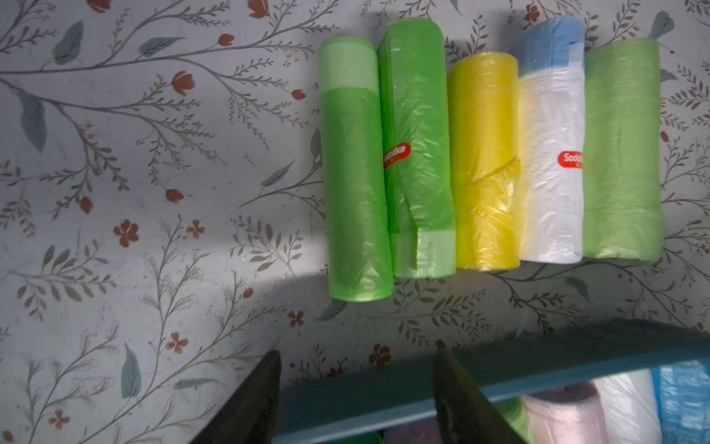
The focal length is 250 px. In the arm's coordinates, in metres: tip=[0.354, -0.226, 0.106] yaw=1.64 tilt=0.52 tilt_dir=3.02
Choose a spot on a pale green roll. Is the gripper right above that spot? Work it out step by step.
Pale green roll: at (623, 153)
Where the gripper would land: (341, 299)
Offset right in the picture ≈ 0.174 m
Offset up in the picture ≈ 0.093 m
Picture right, in the arm's axes = (cos(yaw), sin(yaw)) = (cos(1.64), sin(1.64)) = (-0.069, 0.998)
Picture up, in the arm's axes = (-sin(yaw), cos(yaw)) = (-0.998, -0.069)
Move = offset right × picture right + offset up × picture up = 0.174 × (-0.069, 0.998) + 0.093 × (-0.998, -0.069) = (-0.105, 0.167) m
Target = tip + move = (0.354, -0.226) + (-0.105, 0.167) = (0.249, -0.059) m
Length of the move = √((-0.105)² + 0.167²) = 0.197 m
Lined up (within 0.02 m)? 0.197 ≥ 0.02, so no
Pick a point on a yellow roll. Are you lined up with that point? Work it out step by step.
Yellow roll: at (484, 164)
Where the gripper would land: (341, 299)
Offset right in the picture ≈ 0.084 m
Offset up in the picture ≈ 0.084 m
Picture right, in the arm's axes = (cos(yaw), sin(yaw)) = (cos(1.64), sin(1.64)) = (-0.069, 0.998)
Picture up, in the arm's axes = (-sin(yaw), cos(yaw)) = (-0.998, -0.069)
Move = offset right × picture right + offset up × picture up = 0.084 × (-0.069, 0.998) + 0.084 × (-0.998, -0.069) = (-0.090, 0.078) m
Target = tip + move = (0.354, -0.226) + (-0.090, 0.078) = (0.264, -0.148) m
Length of the move = √((-0.090)² + 0.078²) = 0.119 m
Lined up (within 0.02 m)? 0.119 ≥ 0.02, so no
